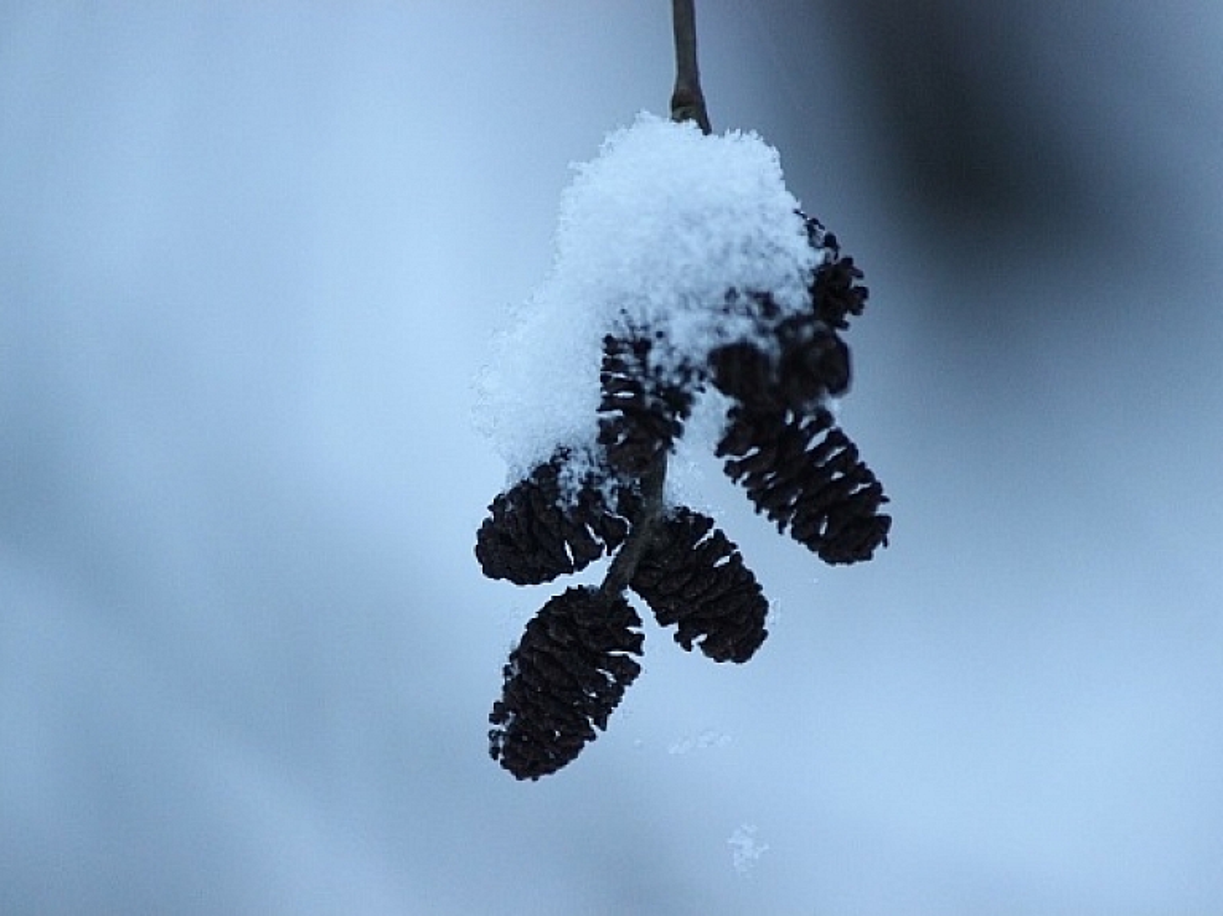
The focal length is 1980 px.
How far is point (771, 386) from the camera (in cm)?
13.3
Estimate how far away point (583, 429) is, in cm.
16.0
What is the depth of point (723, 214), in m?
0.150
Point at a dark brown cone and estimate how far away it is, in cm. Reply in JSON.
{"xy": [564, 681], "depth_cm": 15.7}
